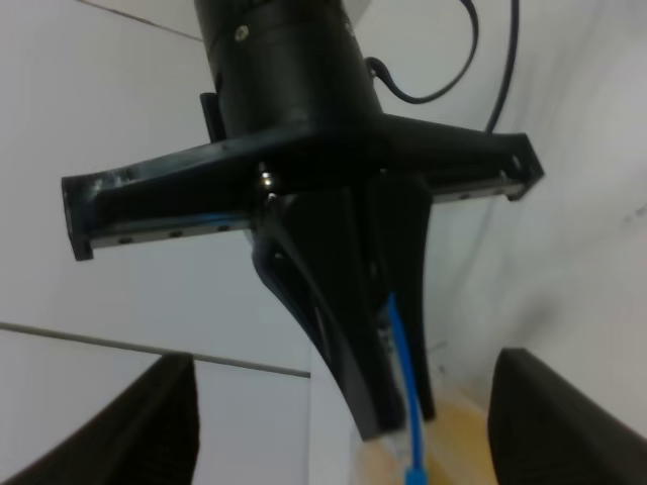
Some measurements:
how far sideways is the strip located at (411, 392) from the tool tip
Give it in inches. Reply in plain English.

Looks like 0.8 inches to the right.

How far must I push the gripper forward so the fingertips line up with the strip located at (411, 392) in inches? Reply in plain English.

Still 1.8 inches.

